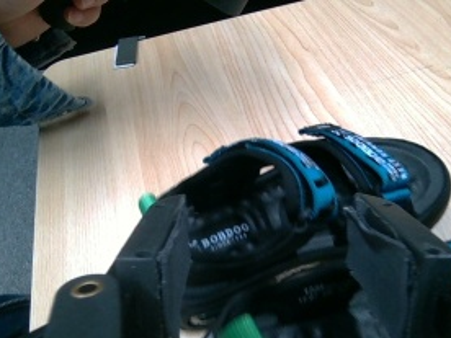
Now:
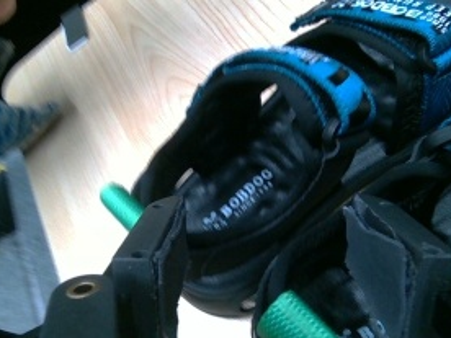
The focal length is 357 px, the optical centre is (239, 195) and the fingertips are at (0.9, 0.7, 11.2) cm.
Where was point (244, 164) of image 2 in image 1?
[230, 213]
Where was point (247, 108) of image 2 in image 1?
[248, 174]
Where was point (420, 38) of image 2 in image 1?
[378, 177]
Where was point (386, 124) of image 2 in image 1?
[340, 224]
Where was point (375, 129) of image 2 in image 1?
[332, 225]
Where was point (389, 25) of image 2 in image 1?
[363, 161]
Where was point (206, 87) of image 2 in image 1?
[228, 150]
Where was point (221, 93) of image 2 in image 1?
[237, 159]
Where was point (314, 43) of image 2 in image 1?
[311, 150]
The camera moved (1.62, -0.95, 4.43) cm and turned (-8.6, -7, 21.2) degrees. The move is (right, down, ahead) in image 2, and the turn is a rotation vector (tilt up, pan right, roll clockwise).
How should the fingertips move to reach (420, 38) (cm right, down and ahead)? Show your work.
In image 1: (378, 177)
Lens distortion: small, but there's too little parallax to triangulate reliably
Depth by eye ≈ 12.1 cm
Right of the camera = (x - centre x) · depth / focal length = (420 - 239) · 12.1 / 357 = 6.1 cm
Down from the camera = (y - centre y) · depth / focal length = (38 - 195) · 12.1 / 357 = -5.3 cm
Offset = (right, down, depth) - fingertips = (6.1, -5.3, 12.1) - (0.9, 0.7, 11.2) = (5.2, -6.0, 0.9) cm
Would closing now pinch that exact spot? no
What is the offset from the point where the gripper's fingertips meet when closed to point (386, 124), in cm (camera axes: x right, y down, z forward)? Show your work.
In image 1: (340, 224)
Lens distortion: small
With the camera's turn undone = (340, 224) rotated by (8.6, 7, -21.2) degrees = (383, 123)
Shift in x = 383 - 386 = -3 px, too small to triangulate
Depth by eye ≈ 14.0 cm
Right of the camera = (x - centre x) · depth / focal length = (386 - 239) · 14.0 / 357 = 5.8 cm
Down from the camera = (y - centre y) · depth / focal length = (124 - 195) · 14.0 / 357 = -2.8 cm
Offset = (right, down, depth) - fingertips = (5.8, -2.8, 14.0) - (0.9, 0.7, 11.2) = (4.9, -3.5, 2.8) cm
Would closing now pinch that exact spot? no
